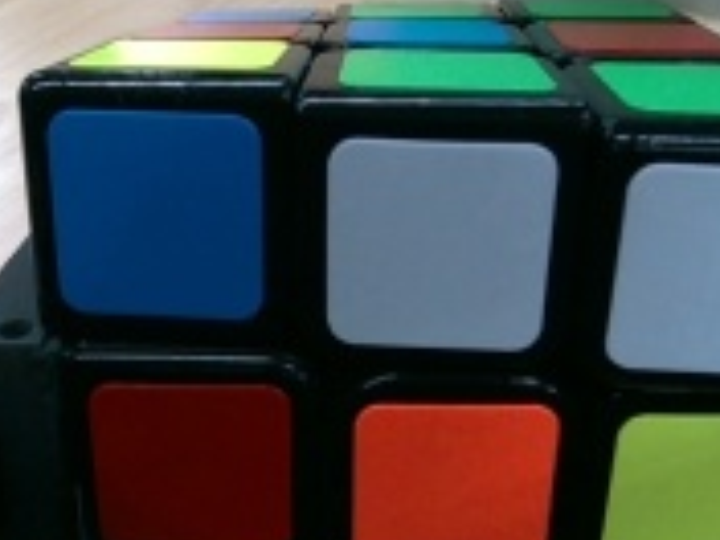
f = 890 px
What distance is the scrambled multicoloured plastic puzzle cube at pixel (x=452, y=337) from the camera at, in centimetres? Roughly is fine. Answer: Approx. 7 centimetres.
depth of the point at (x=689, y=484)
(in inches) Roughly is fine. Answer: Approx. 3 inches.
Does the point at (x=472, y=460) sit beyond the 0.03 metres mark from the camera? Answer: Yes.
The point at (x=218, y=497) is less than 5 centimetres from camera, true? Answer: No.
